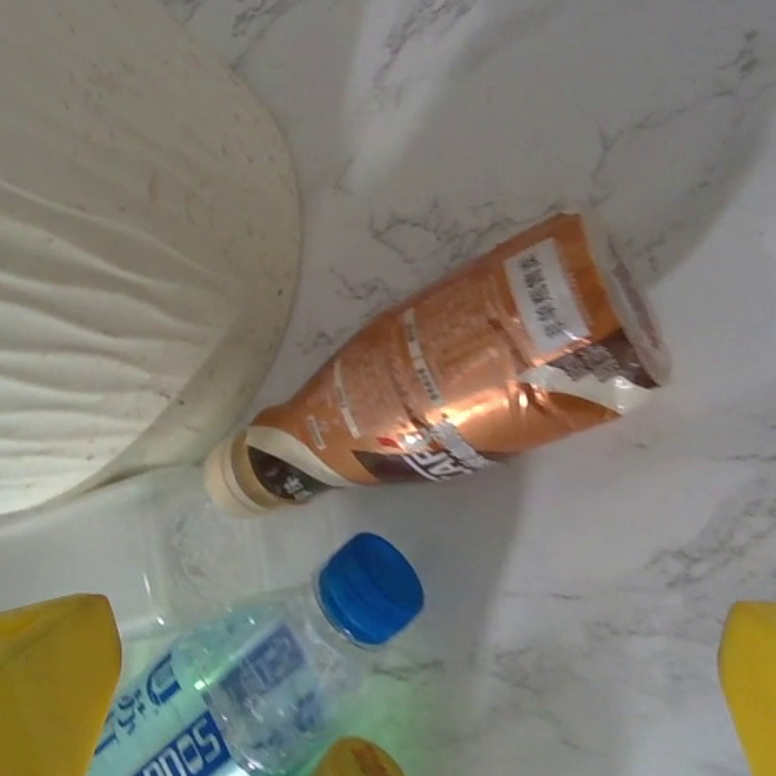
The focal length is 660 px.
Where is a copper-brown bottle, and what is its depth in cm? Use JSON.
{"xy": [467, 385], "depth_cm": 17.6}
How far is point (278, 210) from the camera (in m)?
0.260
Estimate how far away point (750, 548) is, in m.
0.192
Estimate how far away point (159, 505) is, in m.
0.228
